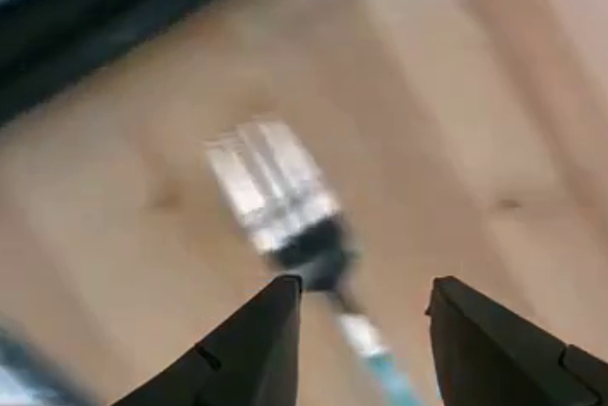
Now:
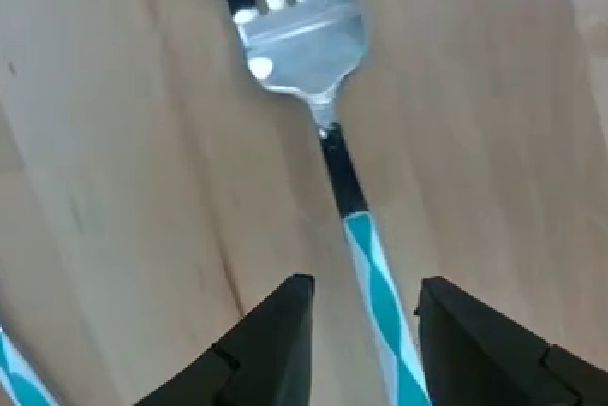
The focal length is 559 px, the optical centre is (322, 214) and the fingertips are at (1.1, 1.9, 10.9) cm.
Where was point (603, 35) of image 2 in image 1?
[492, 204]
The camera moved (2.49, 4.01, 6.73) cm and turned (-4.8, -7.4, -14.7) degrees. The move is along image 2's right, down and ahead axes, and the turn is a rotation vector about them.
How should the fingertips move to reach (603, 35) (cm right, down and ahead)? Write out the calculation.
Same point in image 1: (492, 204)
Lens distortion: small
With the camera's turn undone = (492, 204) rotated by (4.8, 7.4, 14.7) degrees = (577, 211)
Parallax in y = 211 - 35 = 176 px
Pixels from centre = 211 - 214 = -3 px
Depth = (focal length * move down - pixels from centre * move ahead) / parallax = (559 * 4.01 - (-3) * 6.73) / 176 = (2241.59 - (-20.19)) / 176 = 2261.78 / 176 = 12.9 cm
Right of the camera = (x - centre x) * depth / focal length = (603 - 322) * 12.9 / 559 = 6.5 cm
Down from the camera = (y - centre y) * depth / focal length = (35 - 214) * 12.9 / 559 = -4.1 cm
Offset = (right, down, depth) - fingertips = (6.5, -4.1, 12.9) - (1.1, 1.9, 10.9) = (5.4, -6.0, 2.0) cm
Between the fingers? no
